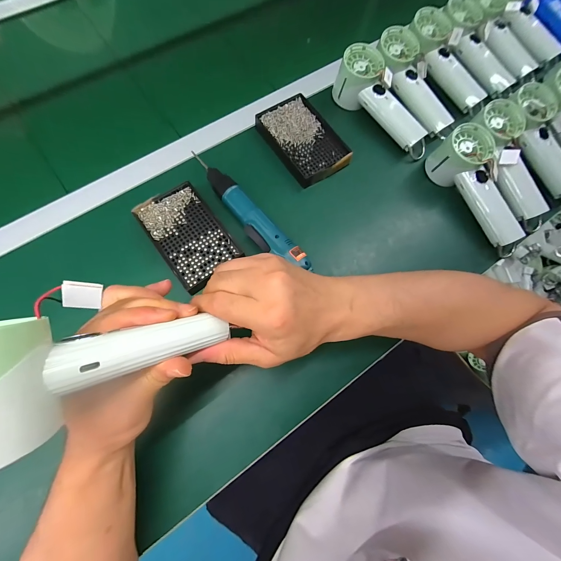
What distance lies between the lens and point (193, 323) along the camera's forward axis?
193mm

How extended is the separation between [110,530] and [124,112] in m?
0.592

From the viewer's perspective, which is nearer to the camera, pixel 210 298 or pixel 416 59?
pixel 210 298

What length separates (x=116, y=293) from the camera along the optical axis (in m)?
0.211

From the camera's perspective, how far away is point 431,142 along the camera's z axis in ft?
1.426

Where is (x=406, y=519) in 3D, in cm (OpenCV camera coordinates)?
(12.5, 23.8, 25.9)

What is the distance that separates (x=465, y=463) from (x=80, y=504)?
1.210 feet

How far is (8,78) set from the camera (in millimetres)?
886

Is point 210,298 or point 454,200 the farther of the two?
point 454,200

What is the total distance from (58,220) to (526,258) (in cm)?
109.5

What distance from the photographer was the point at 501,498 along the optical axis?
0.211 m

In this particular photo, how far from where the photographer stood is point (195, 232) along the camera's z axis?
1.167 feet

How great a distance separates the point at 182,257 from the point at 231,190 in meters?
0.112

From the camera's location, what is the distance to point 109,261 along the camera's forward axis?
1.278 ft

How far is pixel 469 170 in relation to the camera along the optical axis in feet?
1.193

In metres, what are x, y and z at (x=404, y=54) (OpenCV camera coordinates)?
(0.199, -0.361, 0.415)

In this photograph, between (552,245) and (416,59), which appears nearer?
(416,59)

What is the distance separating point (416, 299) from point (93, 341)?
265 millimetres

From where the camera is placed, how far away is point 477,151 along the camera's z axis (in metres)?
0.370

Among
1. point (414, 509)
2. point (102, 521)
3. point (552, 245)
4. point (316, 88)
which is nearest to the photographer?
point (102, 521)

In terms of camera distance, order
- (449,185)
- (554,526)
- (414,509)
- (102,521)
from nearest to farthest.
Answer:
(554,526) < (102,521) < (414,509) < (449,185)

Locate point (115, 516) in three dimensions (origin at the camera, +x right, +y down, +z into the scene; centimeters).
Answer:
(-13.9, 19.9, 21.9)

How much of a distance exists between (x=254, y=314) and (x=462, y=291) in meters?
0.234
